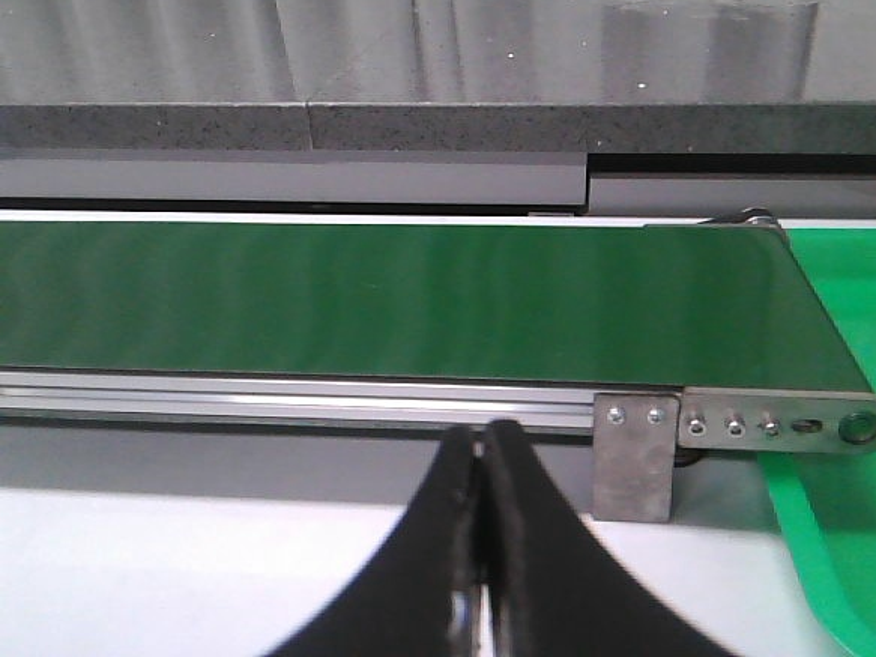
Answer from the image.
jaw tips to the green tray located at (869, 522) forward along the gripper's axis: 169 millimetres
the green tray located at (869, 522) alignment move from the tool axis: 166 millimetres right / 141 millimetres down
